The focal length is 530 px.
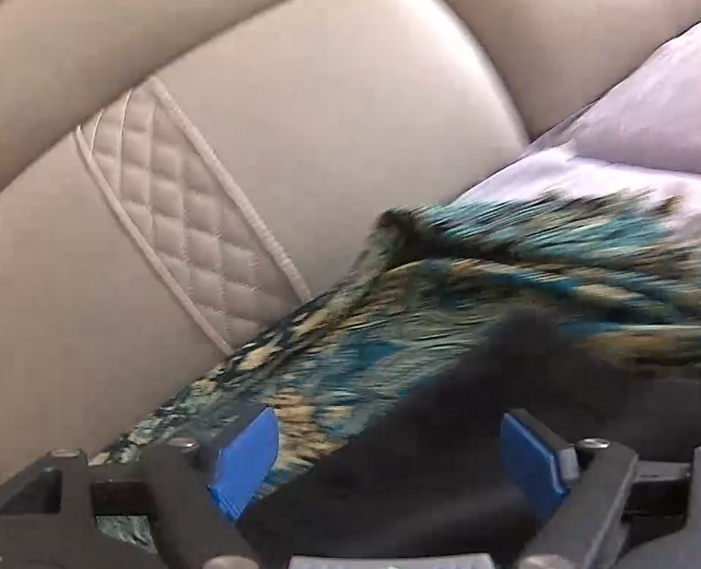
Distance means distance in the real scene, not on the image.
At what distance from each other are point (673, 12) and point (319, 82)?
479 millimetres

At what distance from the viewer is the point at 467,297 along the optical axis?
319mm

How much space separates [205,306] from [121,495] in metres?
0.352

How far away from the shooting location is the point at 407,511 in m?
0.203

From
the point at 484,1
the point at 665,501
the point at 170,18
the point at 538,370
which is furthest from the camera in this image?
the point at 484,1

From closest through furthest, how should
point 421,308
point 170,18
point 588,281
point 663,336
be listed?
point 663,336 → point 588,281 → point 421,308 → point 170,18

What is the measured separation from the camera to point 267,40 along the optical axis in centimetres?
45.1

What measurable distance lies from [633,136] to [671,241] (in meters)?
0.231

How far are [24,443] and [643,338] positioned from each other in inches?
18.53

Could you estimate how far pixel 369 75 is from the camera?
46.5 centimetres

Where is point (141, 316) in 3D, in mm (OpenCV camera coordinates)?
(-168, 26, 414)

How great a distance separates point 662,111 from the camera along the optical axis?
0.428 metres

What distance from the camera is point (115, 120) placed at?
419 millimetres

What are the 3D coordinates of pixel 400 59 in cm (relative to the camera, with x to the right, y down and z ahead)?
(4.5, -21.0, 47.5)

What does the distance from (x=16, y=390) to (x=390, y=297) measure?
32.8 cm

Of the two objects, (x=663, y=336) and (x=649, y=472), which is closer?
(x=649, y=472)

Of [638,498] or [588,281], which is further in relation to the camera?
[588,281]

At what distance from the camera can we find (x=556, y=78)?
52.7 centimetres

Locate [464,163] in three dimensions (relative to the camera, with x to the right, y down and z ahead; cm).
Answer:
(10.5, -11.3, 49.1)

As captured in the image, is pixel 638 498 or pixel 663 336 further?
pixel 663 336

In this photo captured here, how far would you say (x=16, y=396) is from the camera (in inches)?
15.65

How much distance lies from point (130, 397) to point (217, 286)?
0.120m

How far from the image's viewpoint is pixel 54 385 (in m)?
0.403
